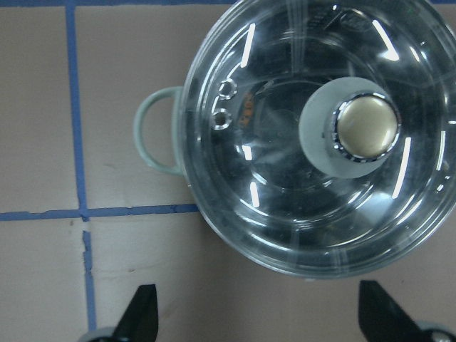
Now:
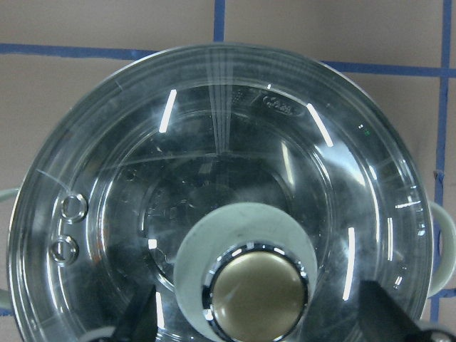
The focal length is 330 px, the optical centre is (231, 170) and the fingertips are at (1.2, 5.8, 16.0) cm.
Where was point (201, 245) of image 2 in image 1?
[320, 106]
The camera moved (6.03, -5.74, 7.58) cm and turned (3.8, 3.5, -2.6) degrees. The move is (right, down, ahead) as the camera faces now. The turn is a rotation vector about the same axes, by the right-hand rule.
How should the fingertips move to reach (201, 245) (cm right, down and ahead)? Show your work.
Match in image 1: (320, 106)
Lens distortion: small
Corrected for the turn = (320, 106) rotated by (-3.8, -3.5, 2.6) degrees = (300, 133)
Parallax in y = 133 − 245 = -112 px
Pixels from centre = 133 − 170 = -37 px
Depth = (focal length × move down − pixels from centre × move ahead) ÷ parallax = (330 × (-5.74) − (-37) × 7.58) ÷ (-112) = (-1894.2 − (-280.46)) ÷ (-112) = -1613.74 ÷ (-112) = 14.4 cm
Right of the camera = (x − centre x) × depth ÷ focal length = (201 − 231) × 14.4 ÷ 330 = -1.3 cm
Down from the camera = (y − centre y) × depth ÷ focal length = (245 − 170) × 14.4 ÷ 330 = 3.3 cm
From the fingertips = (right, down, depth) − fingertips = (-1.3, 3.3, 14.4) − (1.2, 5.8, 16.0) = (-2.5, -2.5, -1.6) cm
Between the fingers? no
